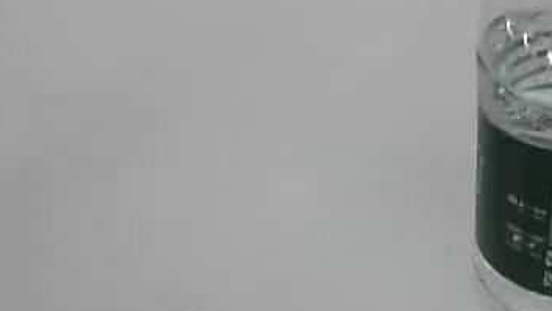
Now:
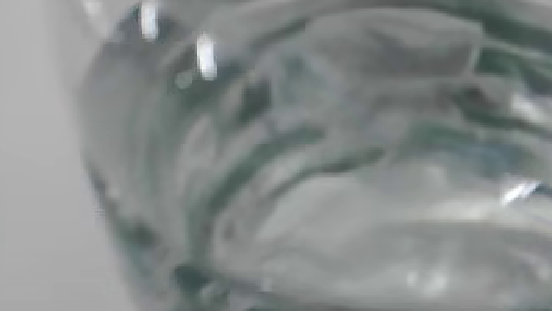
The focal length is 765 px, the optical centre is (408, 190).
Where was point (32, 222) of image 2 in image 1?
[341, 138]
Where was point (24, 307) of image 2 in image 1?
[347, 177]
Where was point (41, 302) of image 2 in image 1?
[355, 175]
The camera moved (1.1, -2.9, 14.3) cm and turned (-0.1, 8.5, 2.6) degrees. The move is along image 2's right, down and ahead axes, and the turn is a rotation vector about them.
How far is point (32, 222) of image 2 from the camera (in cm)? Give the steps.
In image 1: (341, 138)
Lens distortion: small
With the camera's turn undone = (341, 138) rotated by (0.1, -8.5, -2.6) degrees = (222, 141)
Disparity in x = 222 − 32 = 190 px
Pixels from centre = 222 − 408 = -186 px
Depth = (focal length × move right − pixels from centre × move ahead) / disparity = (765 × 1.1 − (-186) × 14.3) / 190 = (841.5 − (-2659.8)) / 190 = 3501.3 / 190 = 18.4 cm
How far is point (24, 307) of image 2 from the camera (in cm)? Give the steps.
In image 1: (347, 177)
Lens distortion: small
With the camera's turn undone = (347, 177) rotated by (0.1, -8.5, -2.6) degrees = (230, 181)
Disparity in x = 230 − 24 = 206 px
Pixels from centre = 230 − 408 = -178 px
Depth = (focal length × move right − pixels from centre × move ahead) / disparity = (765 × 1.1 − (-178) × 14.3) / 206 = (841.5 − (-2545.4)) / 206 = 3386.9 / 206 = 16.4 cm
